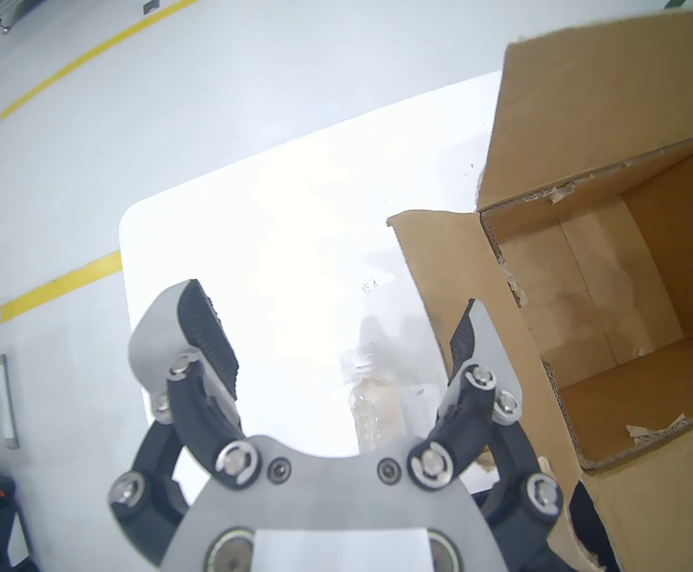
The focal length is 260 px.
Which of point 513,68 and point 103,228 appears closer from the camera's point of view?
point 513,68

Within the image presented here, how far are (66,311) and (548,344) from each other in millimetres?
1790

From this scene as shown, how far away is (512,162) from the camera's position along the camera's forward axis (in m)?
0.194

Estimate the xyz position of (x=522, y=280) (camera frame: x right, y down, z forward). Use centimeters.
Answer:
(26.2, -1.0, 35.8)

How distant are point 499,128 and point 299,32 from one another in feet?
5.173

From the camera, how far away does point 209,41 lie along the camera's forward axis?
126.2 centimetres

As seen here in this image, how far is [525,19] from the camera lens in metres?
1.091

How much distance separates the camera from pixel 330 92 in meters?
1.131

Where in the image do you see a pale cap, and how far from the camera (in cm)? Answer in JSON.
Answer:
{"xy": [366, 368], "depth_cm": 37.5}

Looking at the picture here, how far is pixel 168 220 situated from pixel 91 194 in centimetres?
126.1

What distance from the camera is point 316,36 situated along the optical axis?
118.9cm

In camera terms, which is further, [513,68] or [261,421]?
[261,421]

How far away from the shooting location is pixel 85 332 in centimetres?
113.5

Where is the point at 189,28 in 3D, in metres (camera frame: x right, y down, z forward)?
(-0.808, -1.420, 1.292)

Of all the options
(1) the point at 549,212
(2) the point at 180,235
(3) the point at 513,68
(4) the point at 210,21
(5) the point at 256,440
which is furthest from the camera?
(4) the point at 210,21

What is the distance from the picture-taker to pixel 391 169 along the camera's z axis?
1.341 feet

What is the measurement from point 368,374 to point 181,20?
209.2cm

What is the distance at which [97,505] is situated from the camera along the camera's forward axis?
1021mm
